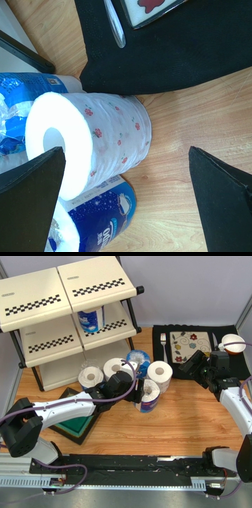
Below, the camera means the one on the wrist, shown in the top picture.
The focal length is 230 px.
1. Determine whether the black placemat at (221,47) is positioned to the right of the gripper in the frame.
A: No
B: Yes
B
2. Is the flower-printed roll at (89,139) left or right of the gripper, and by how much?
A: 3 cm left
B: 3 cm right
A
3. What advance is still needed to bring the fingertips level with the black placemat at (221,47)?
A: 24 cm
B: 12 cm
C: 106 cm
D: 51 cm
B
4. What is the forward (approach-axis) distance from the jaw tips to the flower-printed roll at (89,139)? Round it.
4 cm
